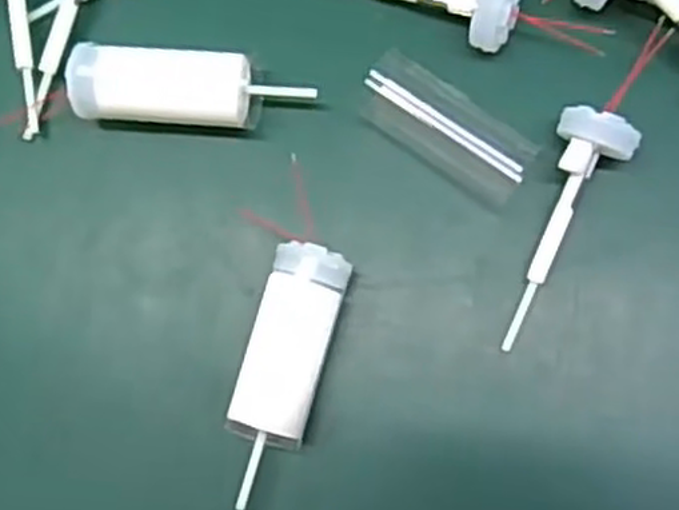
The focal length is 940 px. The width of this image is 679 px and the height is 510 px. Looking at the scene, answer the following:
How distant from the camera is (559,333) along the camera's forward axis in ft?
0.820

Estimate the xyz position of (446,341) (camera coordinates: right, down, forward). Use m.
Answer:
(0.029, 0.023, 0.254)

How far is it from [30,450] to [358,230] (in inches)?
4.50

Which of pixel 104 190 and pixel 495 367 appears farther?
pixel 104 190

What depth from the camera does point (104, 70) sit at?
0.845 feet

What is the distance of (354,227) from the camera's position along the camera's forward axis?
0.864ft

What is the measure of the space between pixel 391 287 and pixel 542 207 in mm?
46

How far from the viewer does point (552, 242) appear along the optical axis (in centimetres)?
24.9

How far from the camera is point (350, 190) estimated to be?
0.870ft

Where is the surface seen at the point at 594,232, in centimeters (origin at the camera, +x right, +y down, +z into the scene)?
(6.9, -0.6, 25.4)

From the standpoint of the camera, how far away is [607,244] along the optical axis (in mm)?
254

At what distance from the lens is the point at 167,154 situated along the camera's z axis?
10.72 inches

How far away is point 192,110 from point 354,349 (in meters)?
0.079

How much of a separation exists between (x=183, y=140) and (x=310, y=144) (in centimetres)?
3.7

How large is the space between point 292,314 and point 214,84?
0.218 ft

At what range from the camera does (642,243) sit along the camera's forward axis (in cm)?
25.4

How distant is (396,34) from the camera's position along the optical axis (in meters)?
0.270

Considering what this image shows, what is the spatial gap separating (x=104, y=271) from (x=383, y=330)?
0.084 metres

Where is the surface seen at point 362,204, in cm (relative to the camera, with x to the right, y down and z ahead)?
(0.6, -1.4, 26.4)
